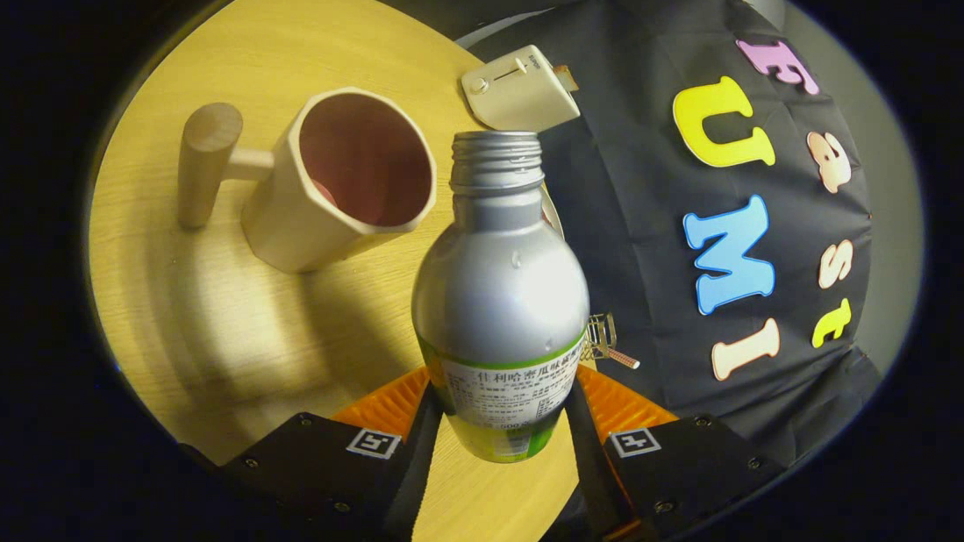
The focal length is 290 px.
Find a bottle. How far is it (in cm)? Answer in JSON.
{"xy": [498, 297], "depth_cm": 7.5}
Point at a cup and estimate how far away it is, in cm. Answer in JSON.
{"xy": [343, 196], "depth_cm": 16.6}
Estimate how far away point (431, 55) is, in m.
0.398
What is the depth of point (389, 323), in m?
0.197
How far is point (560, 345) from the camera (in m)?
0.083
